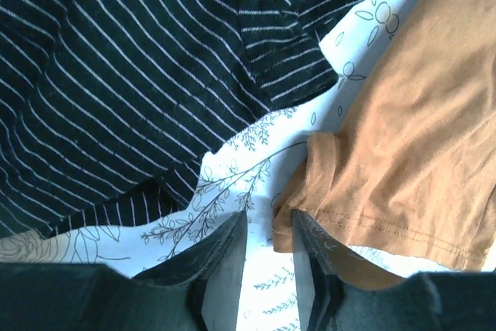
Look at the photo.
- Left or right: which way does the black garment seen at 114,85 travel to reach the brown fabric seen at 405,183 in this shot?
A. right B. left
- A
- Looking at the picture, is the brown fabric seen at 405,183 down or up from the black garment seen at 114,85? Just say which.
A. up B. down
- B
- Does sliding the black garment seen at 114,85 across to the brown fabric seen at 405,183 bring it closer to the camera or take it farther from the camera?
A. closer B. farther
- B
